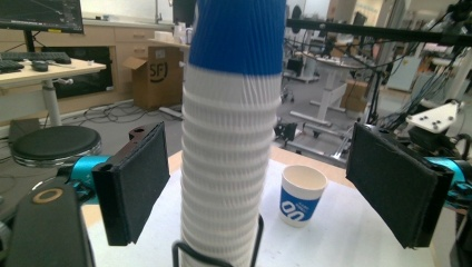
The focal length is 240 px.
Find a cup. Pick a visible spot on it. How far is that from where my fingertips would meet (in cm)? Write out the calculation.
Where the fingertips would meet: at (256, 149), depth ≈ 11.4 cm
Cup: at (298, 191), depth ≈ 39.6 cm
Ahead = object depth - fingertip depth = 39.6 - 11.4 = 28.2 cm
Right of the fingertips ≈ 9.3 cm
Down from the fingertips ≈ 8.9 cm
Straight-line distance = √(ahead² + right² + down²) = √(28.2² + 9.3² + 8.9²) = 31.0 cm
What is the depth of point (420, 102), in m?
2.520
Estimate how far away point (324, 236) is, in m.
0.421
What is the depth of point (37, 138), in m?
1.021
